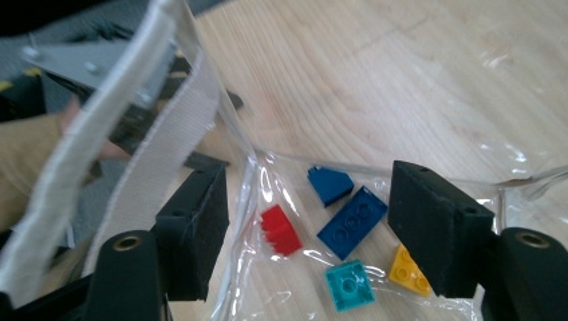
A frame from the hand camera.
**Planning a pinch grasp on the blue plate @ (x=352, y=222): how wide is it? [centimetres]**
3.1 centimeters.

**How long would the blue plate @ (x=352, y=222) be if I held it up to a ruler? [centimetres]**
6.1 centimeters.

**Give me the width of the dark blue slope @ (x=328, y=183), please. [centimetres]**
2.8 centimeters.

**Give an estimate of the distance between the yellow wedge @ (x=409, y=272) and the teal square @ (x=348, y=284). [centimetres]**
4.9 centimeters.

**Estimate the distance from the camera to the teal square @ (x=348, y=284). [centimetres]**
23.5 centimeters.

